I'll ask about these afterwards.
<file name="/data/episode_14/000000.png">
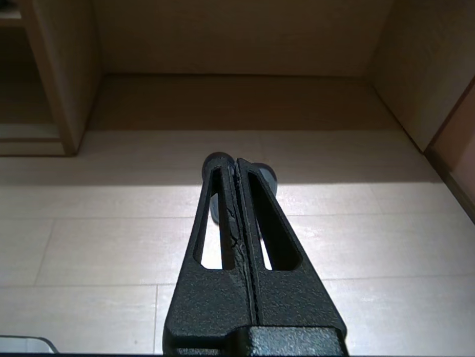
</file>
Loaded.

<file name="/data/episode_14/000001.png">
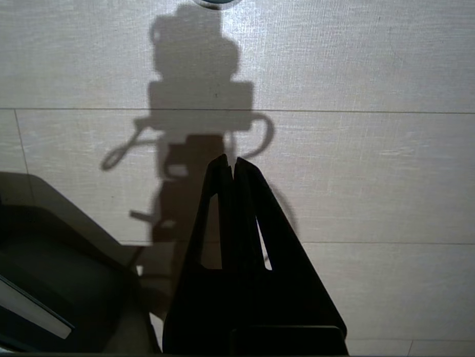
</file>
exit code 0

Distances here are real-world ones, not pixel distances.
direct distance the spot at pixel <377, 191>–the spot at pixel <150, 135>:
31.9 cm
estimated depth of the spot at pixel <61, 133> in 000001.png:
40.5 cm
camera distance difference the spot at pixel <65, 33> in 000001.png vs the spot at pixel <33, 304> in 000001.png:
9.0 cm
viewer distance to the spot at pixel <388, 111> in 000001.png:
43.1 cm
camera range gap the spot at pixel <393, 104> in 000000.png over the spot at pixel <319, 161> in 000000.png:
21.9 cm
